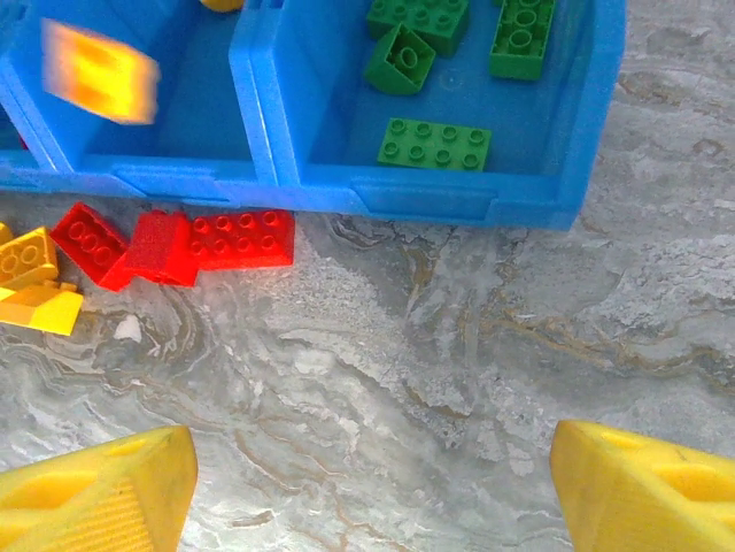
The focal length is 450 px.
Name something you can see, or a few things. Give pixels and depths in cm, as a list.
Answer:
- table (481, 381): 24.4 cm
- tray (436, 196): 22.6 cm
- red bricks (185, 245): 28.4 cm

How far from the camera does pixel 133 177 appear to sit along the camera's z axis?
274mm

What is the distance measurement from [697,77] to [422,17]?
0.571 feet

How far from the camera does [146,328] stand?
0.297 m

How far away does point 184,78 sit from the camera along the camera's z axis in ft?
1.153

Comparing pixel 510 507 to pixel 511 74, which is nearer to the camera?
pixel 510 507

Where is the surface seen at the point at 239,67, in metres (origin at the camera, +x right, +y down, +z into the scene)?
(-0.059, -0.095, 0.202)

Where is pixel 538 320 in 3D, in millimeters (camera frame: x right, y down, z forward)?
(94, 24, 248)

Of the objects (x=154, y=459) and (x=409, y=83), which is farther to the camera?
(x=409, y=83)

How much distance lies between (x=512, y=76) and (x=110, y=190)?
0.271 meters

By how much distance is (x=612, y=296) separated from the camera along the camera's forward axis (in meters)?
0.243

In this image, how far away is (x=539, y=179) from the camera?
211mm

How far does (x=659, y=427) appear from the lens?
22.1 centimetres

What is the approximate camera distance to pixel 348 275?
0.279m

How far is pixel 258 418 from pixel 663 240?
0.822 feet

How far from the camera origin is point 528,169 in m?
0.271

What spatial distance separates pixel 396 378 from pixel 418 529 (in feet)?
0.253

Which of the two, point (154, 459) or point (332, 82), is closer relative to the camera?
point (154, 459)
